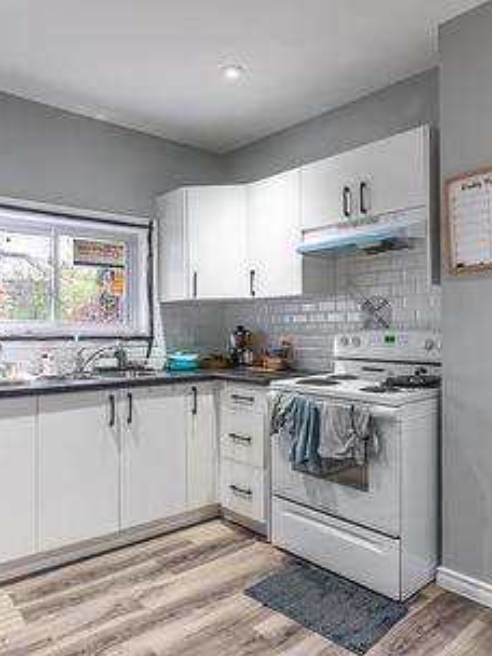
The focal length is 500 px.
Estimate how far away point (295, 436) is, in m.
2.519
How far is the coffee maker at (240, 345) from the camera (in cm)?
384.6
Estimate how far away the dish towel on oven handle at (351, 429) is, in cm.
230.3
